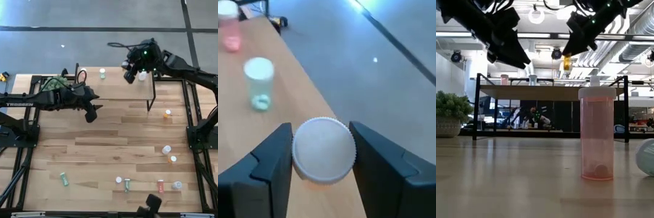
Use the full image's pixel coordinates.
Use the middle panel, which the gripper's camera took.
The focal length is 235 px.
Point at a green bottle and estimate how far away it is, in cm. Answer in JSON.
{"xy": [259, 83], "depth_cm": 21.5}
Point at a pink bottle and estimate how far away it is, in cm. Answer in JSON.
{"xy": [227, 25], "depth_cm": 27.2}
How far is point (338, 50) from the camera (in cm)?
177.5
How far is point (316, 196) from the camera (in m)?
0.216
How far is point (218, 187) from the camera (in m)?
0.035
